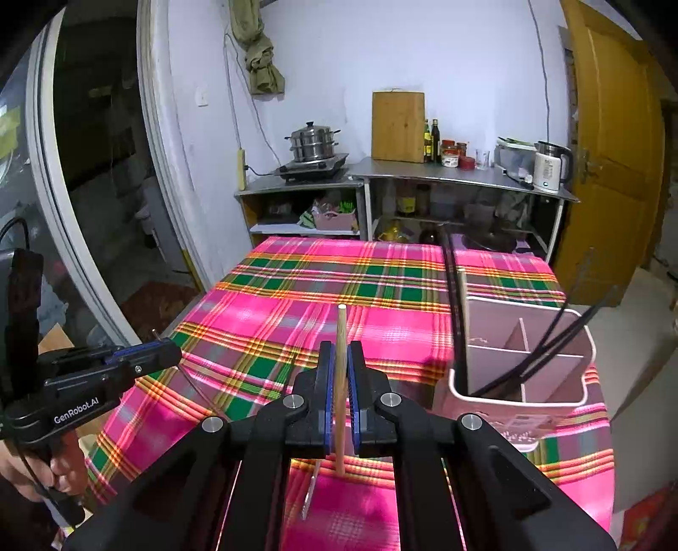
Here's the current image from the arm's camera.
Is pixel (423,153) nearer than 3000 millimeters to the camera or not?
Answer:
yes
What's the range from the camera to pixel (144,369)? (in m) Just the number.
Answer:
0.132
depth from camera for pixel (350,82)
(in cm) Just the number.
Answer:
123.8
